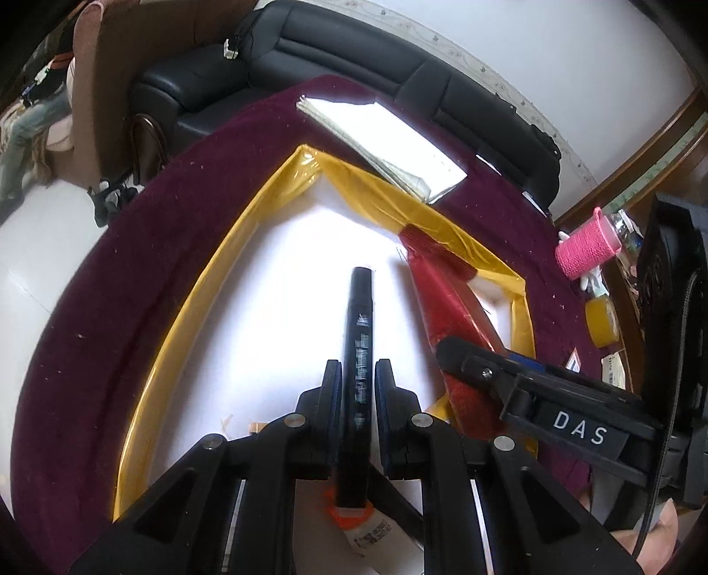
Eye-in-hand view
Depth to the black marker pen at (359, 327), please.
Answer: Roughly 13.0 cm
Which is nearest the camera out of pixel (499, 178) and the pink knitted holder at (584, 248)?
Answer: The pink knitted holder at (584, 248)
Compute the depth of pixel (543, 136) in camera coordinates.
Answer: Roughly 102.9 cm
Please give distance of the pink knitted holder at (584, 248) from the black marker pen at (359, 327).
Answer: Roughly 48.3 cm
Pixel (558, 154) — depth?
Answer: Roughly 105.0 cm
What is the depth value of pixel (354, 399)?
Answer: Roughly 10.4 cm
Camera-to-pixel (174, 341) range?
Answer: Roughly 8.1 cm
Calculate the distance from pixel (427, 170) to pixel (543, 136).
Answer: Roughly 141.0 cm
